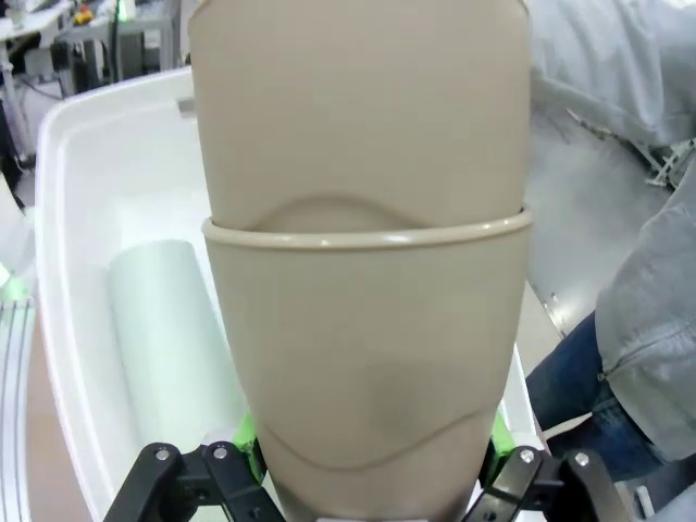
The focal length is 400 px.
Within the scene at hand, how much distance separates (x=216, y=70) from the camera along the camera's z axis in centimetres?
5.7

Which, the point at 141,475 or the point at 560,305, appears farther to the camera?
the point at 560,305

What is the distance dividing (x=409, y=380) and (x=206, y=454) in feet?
0.196

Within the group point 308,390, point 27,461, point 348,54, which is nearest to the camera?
point 348,54

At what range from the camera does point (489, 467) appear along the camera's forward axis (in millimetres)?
97

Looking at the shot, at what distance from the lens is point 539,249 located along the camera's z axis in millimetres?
1795

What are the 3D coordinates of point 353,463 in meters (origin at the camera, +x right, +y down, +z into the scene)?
(0.003, 0.040, 0.075)

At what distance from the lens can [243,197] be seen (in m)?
0.063

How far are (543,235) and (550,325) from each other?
0.571 m

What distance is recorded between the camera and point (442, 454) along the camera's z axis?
0.077 m

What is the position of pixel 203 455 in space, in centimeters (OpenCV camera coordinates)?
(-3.5, 4.7, 9.1)

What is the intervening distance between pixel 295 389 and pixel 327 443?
0.046 feet

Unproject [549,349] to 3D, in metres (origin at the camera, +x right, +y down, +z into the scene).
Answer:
(0.841, 0.314, 1.425)

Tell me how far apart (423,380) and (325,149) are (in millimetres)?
42

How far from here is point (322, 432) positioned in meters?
0.073

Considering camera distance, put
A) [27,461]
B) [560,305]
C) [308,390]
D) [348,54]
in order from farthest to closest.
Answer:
[560,305]
[27,461]
[308,390]
[348,54]

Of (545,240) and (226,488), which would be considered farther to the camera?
(545,240)

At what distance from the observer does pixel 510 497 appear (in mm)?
75

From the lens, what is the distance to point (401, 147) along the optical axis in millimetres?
54

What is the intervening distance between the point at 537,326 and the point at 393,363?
165.5 centimetres

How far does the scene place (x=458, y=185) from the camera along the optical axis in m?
0.057

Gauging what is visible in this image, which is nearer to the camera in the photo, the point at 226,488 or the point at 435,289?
the point at 435,289

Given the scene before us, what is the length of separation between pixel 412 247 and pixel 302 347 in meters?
0.025
